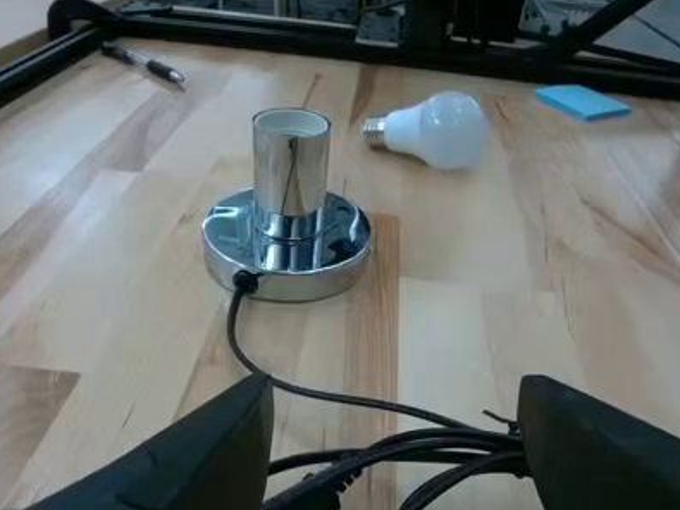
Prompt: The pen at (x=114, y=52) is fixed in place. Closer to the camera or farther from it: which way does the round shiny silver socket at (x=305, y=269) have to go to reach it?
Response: farther

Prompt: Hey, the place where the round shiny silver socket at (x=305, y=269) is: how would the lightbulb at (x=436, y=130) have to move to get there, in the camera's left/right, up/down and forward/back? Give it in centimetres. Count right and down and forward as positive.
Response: [-8.7, 11.0, -12.2]

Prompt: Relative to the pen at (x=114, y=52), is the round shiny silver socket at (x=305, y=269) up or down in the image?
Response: down

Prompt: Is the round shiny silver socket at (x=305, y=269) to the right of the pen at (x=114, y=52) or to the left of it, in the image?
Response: right

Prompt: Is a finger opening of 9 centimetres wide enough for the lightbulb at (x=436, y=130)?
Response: Yes.

